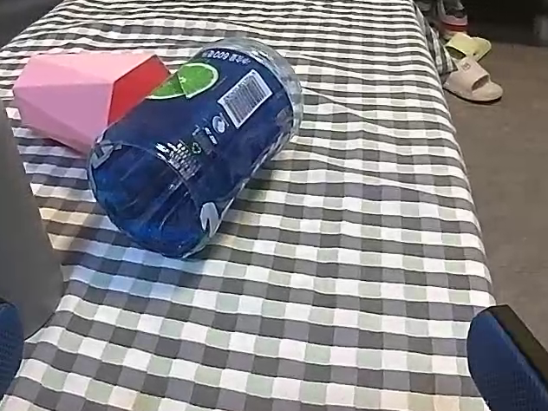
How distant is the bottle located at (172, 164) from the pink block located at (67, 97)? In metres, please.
Close to 0.109 m.
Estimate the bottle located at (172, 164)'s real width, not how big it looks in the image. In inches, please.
I'd say 2.3 in.
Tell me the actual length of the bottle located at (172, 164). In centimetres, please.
It's 11.8 cm long.
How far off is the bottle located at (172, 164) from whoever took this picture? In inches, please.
It's roughly 8.3 in from the lens.
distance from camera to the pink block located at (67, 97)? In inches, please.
Maybe 11.3 in.
